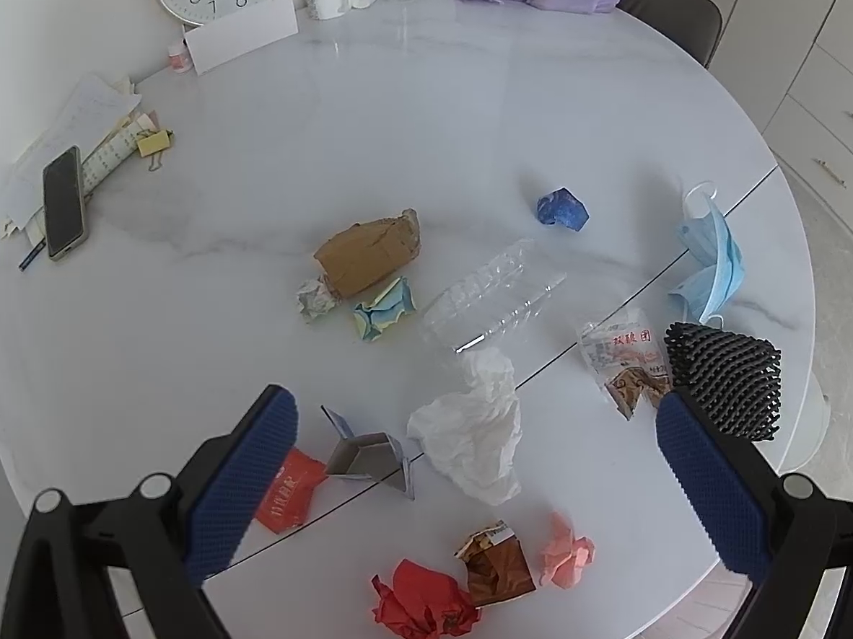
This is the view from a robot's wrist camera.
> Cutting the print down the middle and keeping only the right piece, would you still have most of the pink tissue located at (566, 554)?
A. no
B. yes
B
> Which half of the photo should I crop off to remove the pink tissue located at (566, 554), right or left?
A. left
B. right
B
